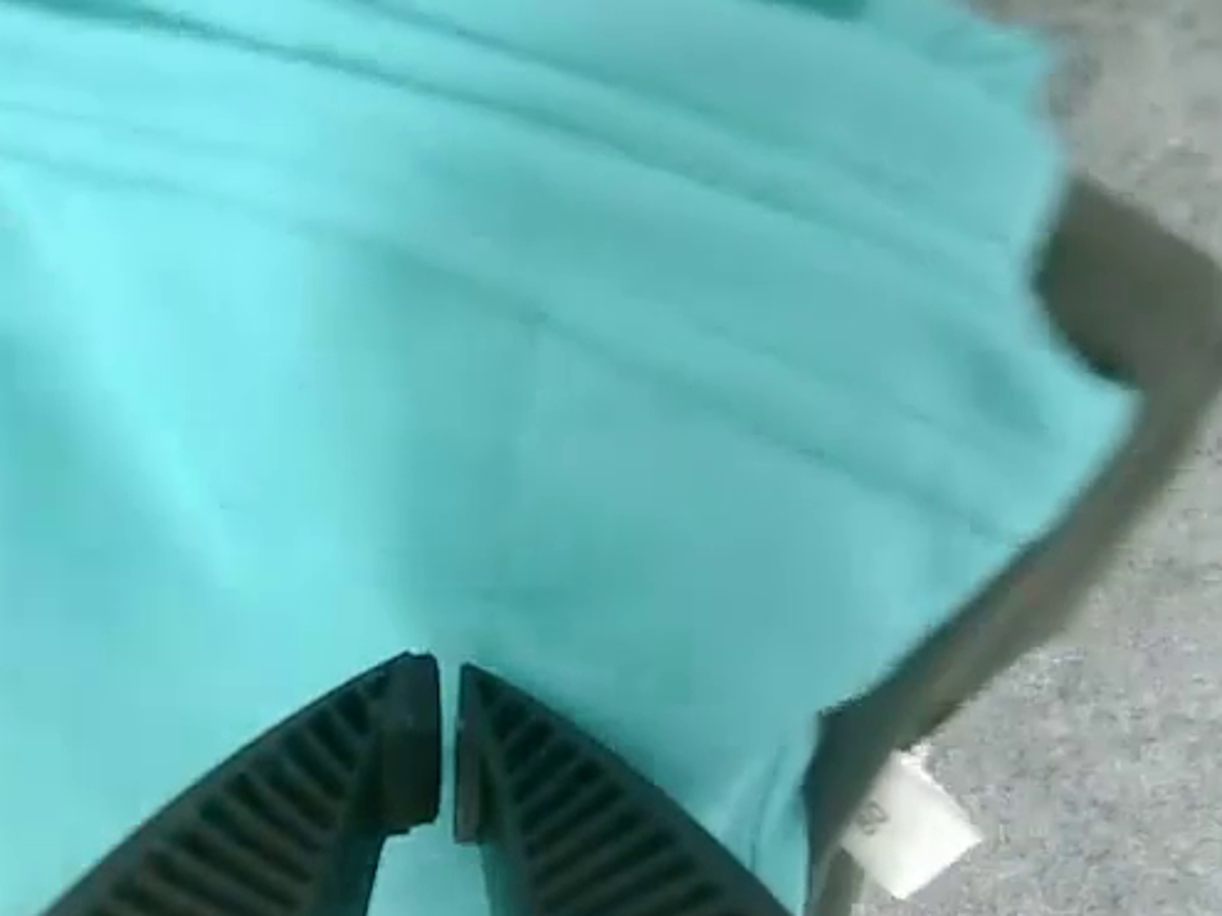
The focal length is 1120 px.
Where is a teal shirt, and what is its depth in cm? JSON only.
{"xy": [450, 388], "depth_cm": 14.0}
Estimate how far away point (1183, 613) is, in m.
0.227
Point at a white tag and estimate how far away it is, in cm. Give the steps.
Pixel: (914, 818)
Edges: (855, 862), (946, 791)
Span in the image = √((946 - 855)² + (862 - 791)²) = 115 px
Real span ≈ 1.4 cm
Depth = focal length × real span / span in the image = 1120 × 1.4 / 115 = 13.6 cm
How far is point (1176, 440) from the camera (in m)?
0.138
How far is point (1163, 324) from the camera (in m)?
0.135
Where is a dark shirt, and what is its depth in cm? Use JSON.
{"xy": [1126, 361], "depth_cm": 13.5}
